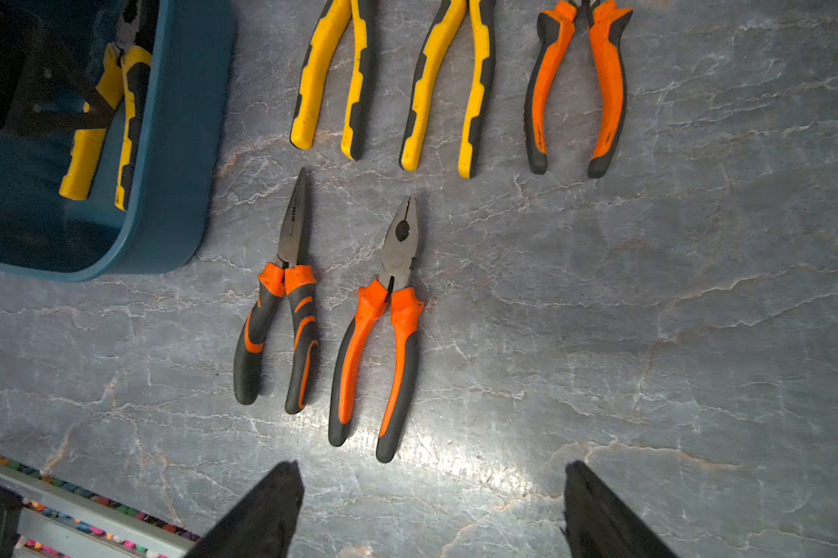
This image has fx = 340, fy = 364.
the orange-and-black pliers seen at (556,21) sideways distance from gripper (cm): 8 to the right
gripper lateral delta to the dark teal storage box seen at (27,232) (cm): 31 to the left
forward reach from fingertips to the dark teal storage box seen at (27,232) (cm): 18
